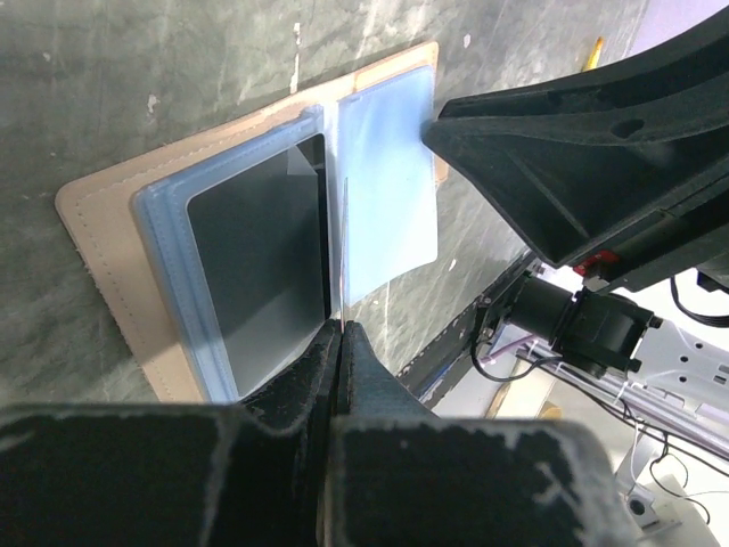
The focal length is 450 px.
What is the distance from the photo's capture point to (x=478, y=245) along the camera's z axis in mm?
370

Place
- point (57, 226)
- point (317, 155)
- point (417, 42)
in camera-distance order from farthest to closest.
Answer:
point (417, 42)
point (317, 155)
point (57, 226)

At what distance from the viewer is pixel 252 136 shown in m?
0.13

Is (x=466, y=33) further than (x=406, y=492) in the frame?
Yes

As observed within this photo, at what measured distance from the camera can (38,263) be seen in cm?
10.0

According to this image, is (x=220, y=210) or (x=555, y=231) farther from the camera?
(x=555, y=231)

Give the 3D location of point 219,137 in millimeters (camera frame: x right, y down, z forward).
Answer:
(-41, -39, 125)

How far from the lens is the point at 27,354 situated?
10.7 centimetres

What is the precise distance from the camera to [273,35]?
4.96 inches

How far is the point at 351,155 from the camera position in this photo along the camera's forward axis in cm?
16.8

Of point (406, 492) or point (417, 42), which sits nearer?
point (406, 492)

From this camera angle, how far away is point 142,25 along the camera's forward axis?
0.10 meters

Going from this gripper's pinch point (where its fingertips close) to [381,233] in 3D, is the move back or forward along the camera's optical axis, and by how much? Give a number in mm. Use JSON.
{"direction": "forward", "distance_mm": 51}

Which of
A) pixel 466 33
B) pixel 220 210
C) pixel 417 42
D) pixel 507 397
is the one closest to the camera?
pixel 220 210

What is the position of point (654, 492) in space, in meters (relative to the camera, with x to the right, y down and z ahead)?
(0.527, 0.392, 0.800)

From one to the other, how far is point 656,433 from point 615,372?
467mm

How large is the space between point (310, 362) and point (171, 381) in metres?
0.07

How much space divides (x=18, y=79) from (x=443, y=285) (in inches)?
11.30

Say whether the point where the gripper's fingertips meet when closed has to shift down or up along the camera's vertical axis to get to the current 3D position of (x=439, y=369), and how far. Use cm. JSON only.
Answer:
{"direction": "down", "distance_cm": 7.0}

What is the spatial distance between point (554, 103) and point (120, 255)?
0.16 m

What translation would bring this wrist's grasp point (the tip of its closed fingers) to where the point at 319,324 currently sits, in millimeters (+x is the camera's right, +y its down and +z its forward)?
(-21, 3, 54)

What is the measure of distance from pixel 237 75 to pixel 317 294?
0.311ft

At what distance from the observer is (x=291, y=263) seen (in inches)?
6.62

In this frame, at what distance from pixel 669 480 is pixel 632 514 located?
0.10 m

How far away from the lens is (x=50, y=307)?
0.349ft

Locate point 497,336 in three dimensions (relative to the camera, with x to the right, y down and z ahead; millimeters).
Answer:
(166, 75, 553)

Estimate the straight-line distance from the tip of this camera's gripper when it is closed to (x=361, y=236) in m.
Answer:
0.06
